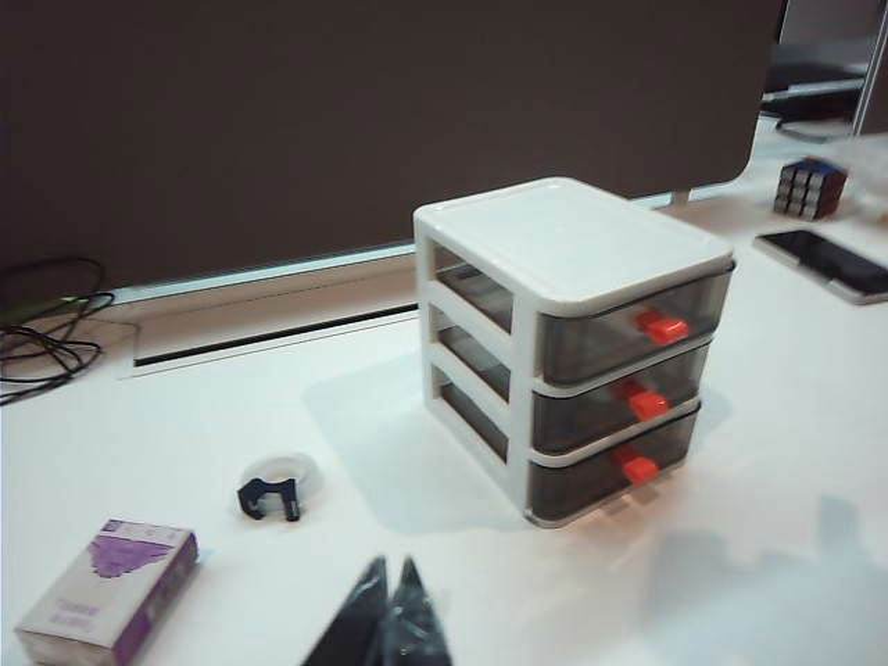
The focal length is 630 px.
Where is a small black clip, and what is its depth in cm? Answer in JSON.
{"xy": [254, 489], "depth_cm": 39.7}
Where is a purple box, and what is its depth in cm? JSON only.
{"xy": [97, 613], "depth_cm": 31.0}
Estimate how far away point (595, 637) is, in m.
0.321
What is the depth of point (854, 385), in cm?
49.9
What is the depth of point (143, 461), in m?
0.448
